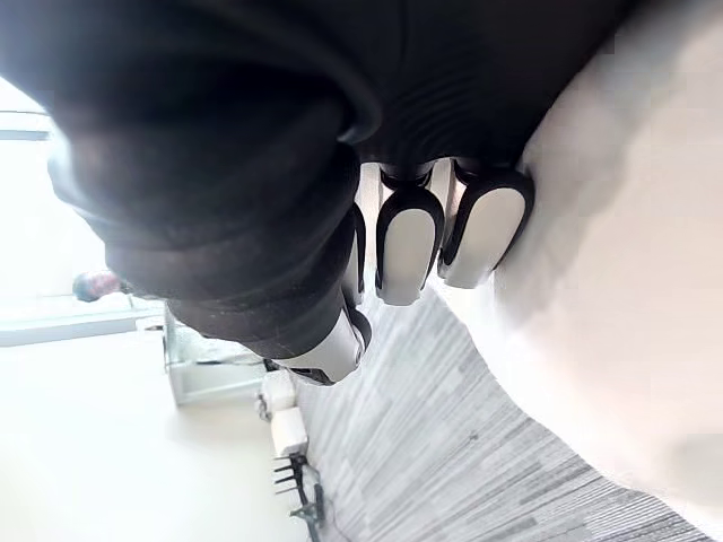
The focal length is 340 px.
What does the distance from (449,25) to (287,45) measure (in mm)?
25

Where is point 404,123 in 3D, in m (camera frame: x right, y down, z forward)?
(0.009, -0.029, 0.060)

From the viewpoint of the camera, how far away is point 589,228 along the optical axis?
0.067 metres

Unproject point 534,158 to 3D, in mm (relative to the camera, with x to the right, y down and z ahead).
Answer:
(39, -27, 74)

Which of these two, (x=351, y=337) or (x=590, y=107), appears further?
(x=351, y=337)

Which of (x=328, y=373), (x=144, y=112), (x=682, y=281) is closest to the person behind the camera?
(x=144, y=112)

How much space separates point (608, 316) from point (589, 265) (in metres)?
0.012

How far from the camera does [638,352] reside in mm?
70

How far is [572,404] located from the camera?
90mm

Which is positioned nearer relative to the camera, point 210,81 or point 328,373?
point 210,81

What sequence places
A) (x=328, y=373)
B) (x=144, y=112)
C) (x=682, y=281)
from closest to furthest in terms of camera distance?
(x=144, y=112) → (x=682, y=281) → (x=328, y=373)

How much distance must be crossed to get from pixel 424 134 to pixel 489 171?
0.065ft

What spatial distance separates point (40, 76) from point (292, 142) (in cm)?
2.8

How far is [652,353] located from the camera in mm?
68

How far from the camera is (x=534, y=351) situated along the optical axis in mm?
94

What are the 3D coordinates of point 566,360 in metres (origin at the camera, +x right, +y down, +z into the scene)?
(0.054, 0.019, 0.086)

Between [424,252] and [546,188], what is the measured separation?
0.097 ft

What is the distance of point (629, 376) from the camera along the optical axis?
0.241 ft

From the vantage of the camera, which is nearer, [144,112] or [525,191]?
[144,112]

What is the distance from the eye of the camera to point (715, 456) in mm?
67

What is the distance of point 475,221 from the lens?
0.079 meters

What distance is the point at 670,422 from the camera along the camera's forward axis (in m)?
0.069

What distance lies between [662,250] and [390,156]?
53mm
